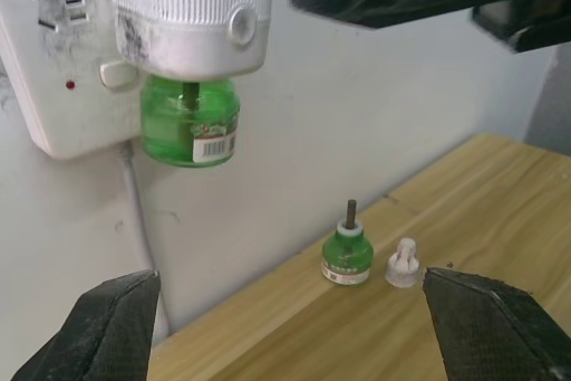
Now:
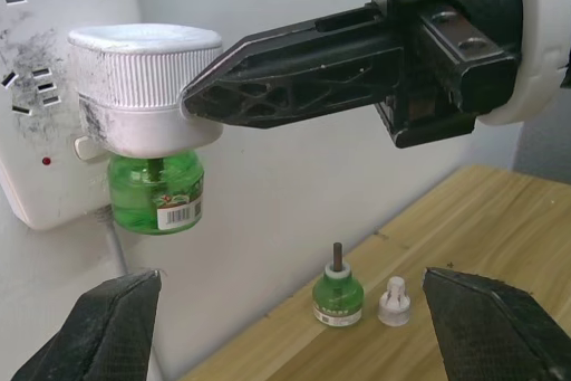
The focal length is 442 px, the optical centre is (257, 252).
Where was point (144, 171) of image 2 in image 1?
[180, 98]
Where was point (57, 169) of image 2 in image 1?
[81, 95]
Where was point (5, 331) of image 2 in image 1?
[16, 263]
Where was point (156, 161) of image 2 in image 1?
[195, 87]
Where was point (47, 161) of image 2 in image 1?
[71, 85]
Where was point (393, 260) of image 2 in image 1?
[402, 224]
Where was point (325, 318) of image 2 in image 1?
[332, 276]
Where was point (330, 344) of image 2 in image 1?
[337, 301]
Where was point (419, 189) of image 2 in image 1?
[432, 154]
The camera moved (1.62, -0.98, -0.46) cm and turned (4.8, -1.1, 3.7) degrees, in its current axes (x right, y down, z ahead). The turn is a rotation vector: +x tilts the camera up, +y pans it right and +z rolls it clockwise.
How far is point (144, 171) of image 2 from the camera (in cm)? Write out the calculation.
In image 1: (180, 98)
Lens distortion: small
Corrected for the turn = (180, 98) rotated by (-4.8, 1.1, -3.7) degrees = (182, 144)
Parallax in x = 182 − 144 = 38 px
Pixels from centre = 182 − 257 = -75 px
Depth = (focal length × move right − pixels from centre × move ahead) ÷ parallax = (442 × 1.62 − (-75) × (-0.46)) ÷ 38 = (716.04 − 34.5) ÷ 38 = 681.54 ÷ 38 = 17.9 cm
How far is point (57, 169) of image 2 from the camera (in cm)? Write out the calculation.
In image 1: (81, 95)
Lens distortion: small
Corrected for the turn = (81, 95) rotated by (-4.8, 1.1, -3.7) degrees = (87, 147)
Parallax in x = 87 − 57 = 30 px
Pixels from centre = 87 − 257 = -170 px
Depth = (focal length × move right − pixels from centre × move ahead) ÷ parallax = (442 × 1.62 − (-170) × (-0.46)) ÷ 30 = (716.04 − 78.2) ÷ 30 = 637.84 ÷ 30 = 21.3 cm
